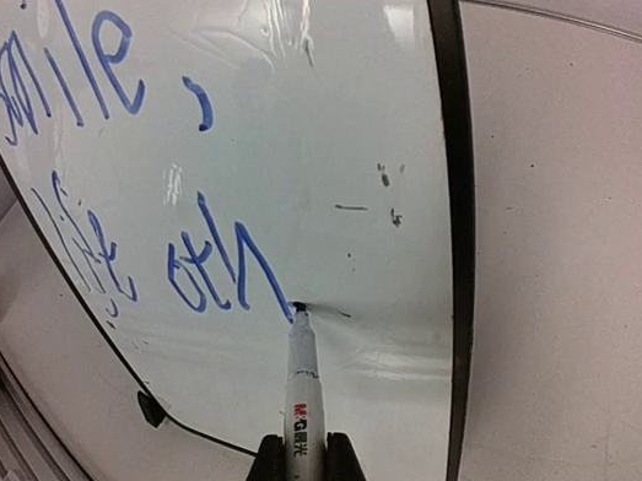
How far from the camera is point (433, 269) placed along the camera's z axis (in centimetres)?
10.9

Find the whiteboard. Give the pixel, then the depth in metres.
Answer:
[329,125], 0.096 metres

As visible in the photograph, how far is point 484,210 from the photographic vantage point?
33.3 centimetres

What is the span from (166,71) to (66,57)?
44 mm

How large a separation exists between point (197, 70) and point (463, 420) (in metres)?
0.150

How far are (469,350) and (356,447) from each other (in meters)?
0.097

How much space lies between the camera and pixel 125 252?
162 mm

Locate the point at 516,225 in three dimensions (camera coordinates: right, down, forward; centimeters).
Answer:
(15.8, -1.2, 31.8)

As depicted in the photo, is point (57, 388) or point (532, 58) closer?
point (57, 388)

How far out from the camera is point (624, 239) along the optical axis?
0.284 metres

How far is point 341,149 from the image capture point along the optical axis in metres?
0.099

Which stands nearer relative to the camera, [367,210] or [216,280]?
[367,210]

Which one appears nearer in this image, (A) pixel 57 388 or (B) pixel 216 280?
(B) pixel 216 280

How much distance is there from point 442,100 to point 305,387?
0.075 m

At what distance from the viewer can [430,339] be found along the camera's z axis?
0.125 meters

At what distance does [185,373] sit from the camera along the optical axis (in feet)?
0.696

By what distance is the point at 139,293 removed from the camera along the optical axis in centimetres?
17.9

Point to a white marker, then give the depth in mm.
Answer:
(301, 401), 99 mm

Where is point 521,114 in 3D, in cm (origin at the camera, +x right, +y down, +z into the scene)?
(20.0, -12.4, 37.7)
